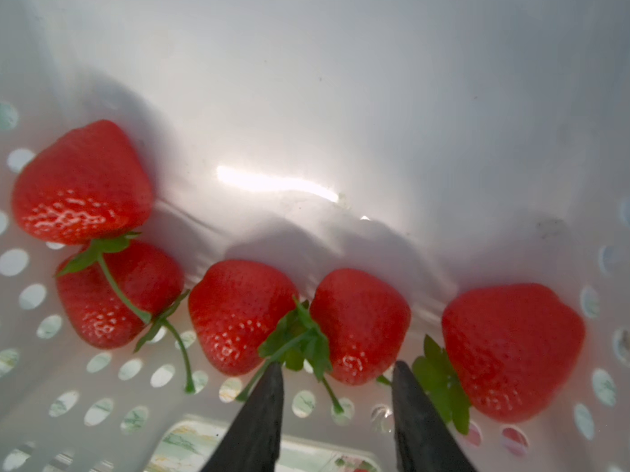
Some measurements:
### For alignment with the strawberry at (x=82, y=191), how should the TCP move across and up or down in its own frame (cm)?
The gripper should go 8.6 centimeters left and 4.6 centimeters up.

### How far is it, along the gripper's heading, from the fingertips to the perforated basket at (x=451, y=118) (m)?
About 0.039 meters along the axis.

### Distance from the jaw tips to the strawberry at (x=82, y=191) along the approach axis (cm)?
Estimated 3.3 centimeters.

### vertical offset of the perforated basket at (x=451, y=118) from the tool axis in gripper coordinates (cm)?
Shift 6.8 centimeters up.

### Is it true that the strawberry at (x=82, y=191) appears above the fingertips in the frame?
Yes.

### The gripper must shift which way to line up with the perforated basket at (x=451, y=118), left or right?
Right.

